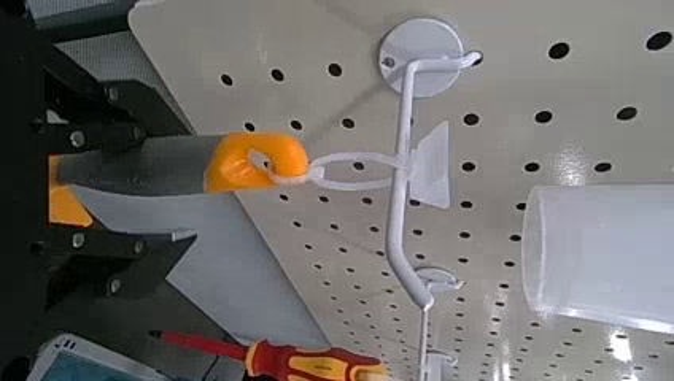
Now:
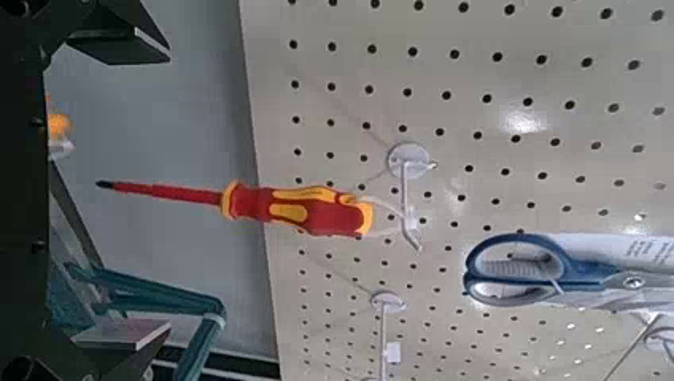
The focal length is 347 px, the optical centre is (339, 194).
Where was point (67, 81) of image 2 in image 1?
[111, 201]
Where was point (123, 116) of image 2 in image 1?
[163, 222]
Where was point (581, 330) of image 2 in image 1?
out of view
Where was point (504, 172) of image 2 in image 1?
hidden
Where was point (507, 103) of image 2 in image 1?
hidden
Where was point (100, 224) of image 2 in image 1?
[179, 281]
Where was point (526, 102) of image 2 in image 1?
hidden
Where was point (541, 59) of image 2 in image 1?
hidden
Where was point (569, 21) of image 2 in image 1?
[623, 176]
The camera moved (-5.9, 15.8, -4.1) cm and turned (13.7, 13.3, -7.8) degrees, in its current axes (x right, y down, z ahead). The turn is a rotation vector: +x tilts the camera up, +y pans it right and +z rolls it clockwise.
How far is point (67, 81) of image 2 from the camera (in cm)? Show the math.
Match in image 1: (111, 201)
Lens distortion: small
With the camera's turn undone = (111, 201) rotated by (-13.7, -13.3, 7.8) degrees = (-42, 251)
Parallax in y = 251 - 81 = 170 px
Pixels from centre = 251 - 194 = 57 px
Depth = (focal length · move down - pixels from centre · move ahead) / parallax = (347 · 15.8 - 57 · (-4.1)) / 170 = (5482.6 - (-233.7)) / 170 = 5716.3 / 170 = 33.6 cm
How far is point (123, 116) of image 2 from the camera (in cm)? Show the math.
Match in image 1: (163, 222)
Lens distortion: small
With the camera's turn undone = (163, 222) rotated by (-13.7, -13.3, 7.8) degrees = (25, 285)
Parallax in y = 285 - 116 = 169 px
Pixels from centre = 285 - 194 = 91 px
Depth = (focal length · move down - pixels from centre · move ahead) / parallax = (347 · 15.8 - 91 · (-4.1)) / 169 = (5482.6 - (-373.1)) / 169 = 5855.7 / 169 = 34.6 cm
